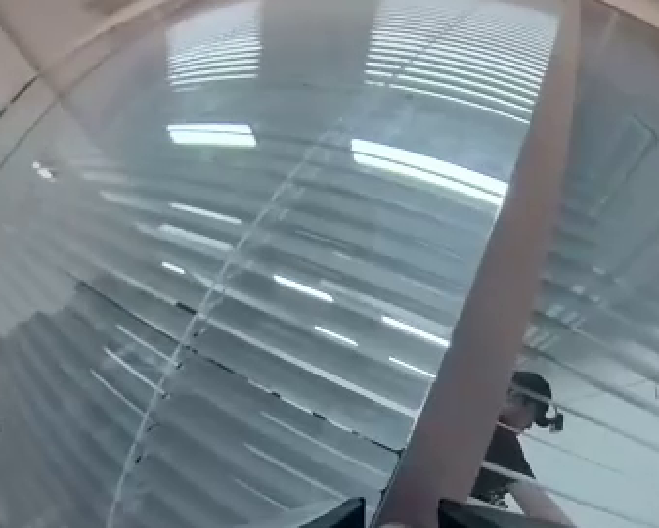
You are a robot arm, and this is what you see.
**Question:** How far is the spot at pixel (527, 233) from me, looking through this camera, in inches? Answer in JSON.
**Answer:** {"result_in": 5.5}

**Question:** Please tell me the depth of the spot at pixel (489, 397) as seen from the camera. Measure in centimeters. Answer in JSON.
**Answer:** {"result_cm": 9.5}

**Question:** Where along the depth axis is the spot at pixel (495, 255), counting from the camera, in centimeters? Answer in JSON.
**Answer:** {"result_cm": 12.9}

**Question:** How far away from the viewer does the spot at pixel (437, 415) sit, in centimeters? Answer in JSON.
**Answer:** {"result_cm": 9.6}

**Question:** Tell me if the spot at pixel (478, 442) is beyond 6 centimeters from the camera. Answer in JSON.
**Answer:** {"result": true}

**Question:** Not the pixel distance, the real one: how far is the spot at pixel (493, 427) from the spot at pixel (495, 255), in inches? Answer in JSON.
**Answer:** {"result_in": 3.2}

